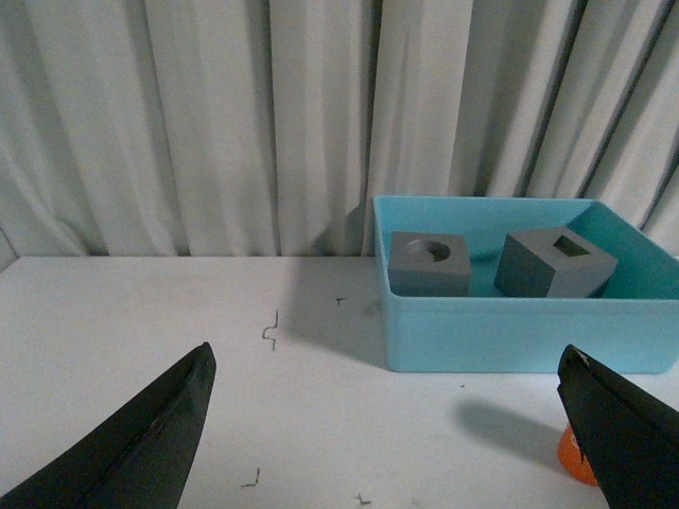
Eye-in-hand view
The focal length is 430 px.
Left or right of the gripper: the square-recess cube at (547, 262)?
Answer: right
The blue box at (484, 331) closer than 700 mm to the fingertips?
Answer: Yep
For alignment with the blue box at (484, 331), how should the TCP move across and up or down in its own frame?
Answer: 129 mm right, then 188 mm down.
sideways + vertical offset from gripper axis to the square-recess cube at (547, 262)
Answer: 221 mm right, then 164 mm down.
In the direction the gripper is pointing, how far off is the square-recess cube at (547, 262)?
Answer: About 322 mm.
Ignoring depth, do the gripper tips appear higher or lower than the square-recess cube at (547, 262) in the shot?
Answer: Lower.
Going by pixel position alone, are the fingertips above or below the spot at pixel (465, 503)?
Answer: Above.
